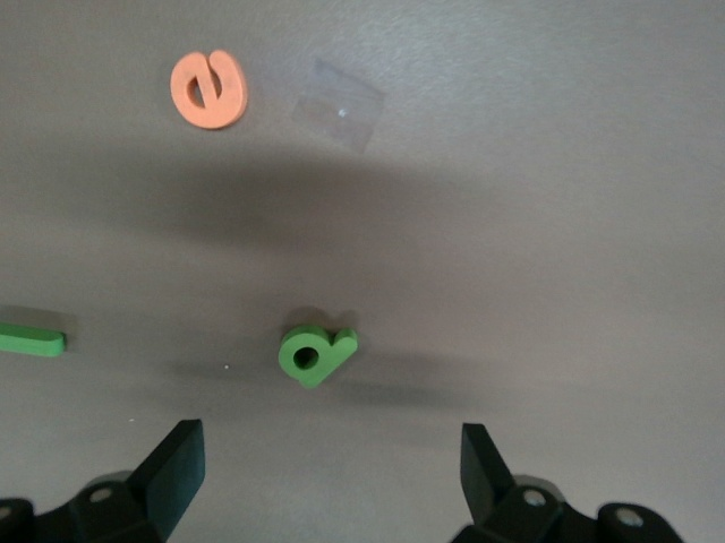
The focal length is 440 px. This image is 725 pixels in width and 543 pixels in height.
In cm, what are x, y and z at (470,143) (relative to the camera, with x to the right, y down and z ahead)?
(4.0, -5.0, 16.8)

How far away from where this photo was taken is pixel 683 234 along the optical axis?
18.1 cm

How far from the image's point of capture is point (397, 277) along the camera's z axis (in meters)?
0.185

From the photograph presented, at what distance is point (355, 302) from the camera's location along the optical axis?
189 mm

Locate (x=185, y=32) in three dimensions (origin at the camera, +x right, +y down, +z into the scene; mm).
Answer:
(-64, -86, 154)

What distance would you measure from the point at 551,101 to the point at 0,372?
0.857ft

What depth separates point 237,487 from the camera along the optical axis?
219mm

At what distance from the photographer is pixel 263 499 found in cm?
22.2

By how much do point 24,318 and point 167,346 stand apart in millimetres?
62

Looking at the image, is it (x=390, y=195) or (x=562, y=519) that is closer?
(x=562, y=519)

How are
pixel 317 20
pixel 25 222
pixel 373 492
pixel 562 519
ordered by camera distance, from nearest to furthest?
pixel 562 519
pixel 317 20
pixel 25 222
pixel 373 492

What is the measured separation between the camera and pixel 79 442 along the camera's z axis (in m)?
0.209

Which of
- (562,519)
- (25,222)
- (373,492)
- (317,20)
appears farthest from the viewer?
(373,492)

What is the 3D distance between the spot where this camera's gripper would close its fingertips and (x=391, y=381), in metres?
0.045

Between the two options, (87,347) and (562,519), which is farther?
(87,347)

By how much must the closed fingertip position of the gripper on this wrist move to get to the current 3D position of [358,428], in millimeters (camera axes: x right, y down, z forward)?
(8, 14, 46)

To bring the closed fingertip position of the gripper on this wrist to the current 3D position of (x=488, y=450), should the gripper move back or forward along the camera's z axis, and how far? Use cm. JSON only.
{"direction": "back", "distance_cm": 3.7}

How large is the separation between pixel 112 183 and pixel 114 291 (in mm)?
46

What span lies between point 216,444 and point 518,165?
18.6 centimetres

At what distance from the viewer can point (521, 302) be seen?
0.622 feet

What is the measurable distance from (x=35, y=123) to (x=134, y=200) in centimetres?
4.3

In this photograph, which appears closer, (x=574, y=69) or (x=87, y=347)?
(x=574, y=69)

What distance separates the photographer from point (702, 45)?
15.8 cm

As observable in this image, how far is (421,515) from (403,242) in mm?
147

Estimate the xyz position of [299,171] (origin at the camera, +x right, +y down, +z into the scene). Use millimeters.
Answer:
(-26, -40, 170)

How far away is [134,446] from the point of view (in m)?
0.210

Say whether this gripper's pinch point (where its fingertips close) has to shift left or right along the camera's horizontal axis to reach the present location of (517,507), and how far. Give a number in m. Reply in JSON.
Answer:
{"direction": "right", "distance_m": 0.046}
